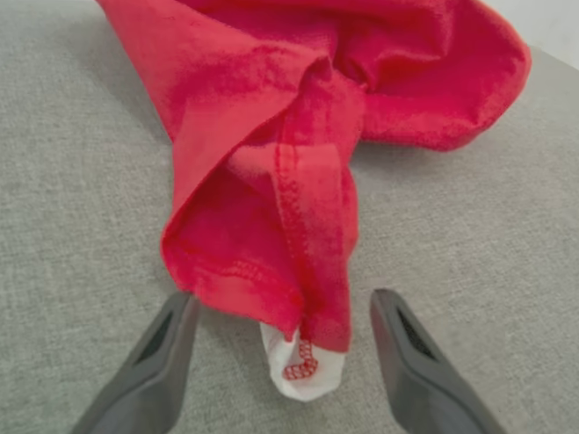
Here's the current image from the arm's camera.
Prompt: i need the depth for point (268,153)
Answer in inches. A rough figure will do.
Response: 5

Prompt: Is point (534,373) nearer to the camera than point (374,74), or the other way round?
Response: point (534,373)

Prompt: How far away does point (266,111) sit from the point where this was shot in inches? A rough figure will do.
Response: 6

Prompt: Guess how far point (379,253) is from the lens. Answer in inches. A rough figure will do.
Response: 7

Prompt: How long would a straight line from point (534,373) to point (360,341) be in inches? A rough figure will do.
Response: 3

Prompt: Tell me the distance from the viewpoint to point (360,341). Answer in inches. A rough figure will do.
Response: 6

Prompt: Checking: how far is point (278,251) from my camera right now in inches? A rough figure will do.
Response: 5

